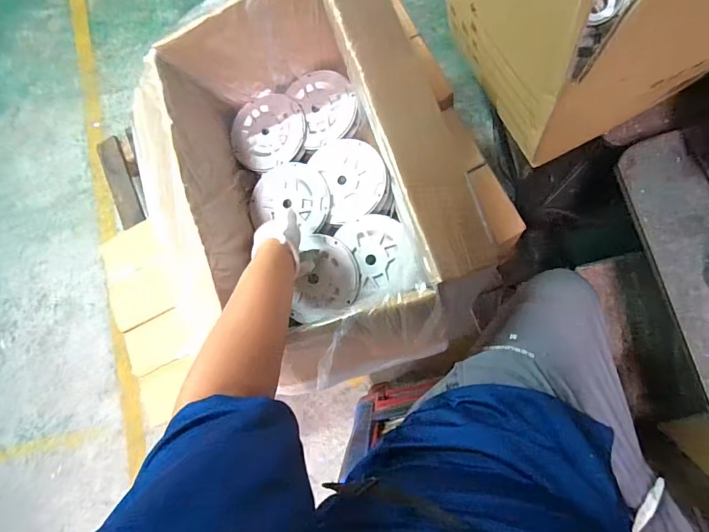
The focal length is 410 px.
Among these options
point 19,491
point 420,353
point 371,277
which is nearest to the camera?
point 420,353

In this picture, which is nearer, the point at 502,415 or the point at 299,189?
the point at 502,415

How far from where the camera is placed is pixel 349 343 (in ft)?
1.62

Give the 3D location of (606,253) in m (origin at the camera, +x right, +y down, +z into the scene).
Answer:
(0.599, -0.031, 0.967)

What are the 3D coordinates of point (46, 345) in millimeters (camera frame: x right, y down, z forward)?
(-1132, 292, 1494)

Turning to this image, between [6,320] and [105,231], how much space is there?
1.744 ft

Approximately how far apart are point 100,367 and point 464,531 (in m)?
1.49

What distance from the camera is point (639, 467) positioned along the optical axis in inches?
19.87

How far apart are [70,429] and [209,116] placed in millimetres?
1340

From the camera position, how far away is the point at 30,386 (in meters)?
1.49

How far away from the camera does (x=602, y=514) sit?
420mm

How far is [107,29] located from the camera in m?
1.51

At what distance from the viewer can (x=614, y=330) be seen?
794 millimetres

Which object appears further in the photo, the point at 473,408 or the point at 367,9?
the point at 367,9

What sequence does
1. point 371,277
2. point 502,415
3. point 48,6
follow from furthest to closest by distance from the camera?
point 48,6 → point 371,277 → point 502,415

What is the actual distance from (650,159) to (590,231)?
0.53 metres

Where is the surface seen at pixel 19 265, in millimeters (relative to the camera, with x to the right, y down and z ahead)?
(-1264, -3, 1537)

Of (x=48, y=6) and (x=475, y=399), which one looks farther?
(x=48, y=6)

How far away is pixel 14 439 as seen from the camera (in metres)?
1.47

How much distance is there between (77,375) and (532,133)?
1.63 m

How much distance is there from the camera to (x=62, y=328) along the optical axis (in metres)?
1.48

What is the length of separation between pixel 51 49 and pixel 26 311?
1006 millimetres

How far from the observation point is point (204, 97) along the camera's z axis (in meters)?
0.67
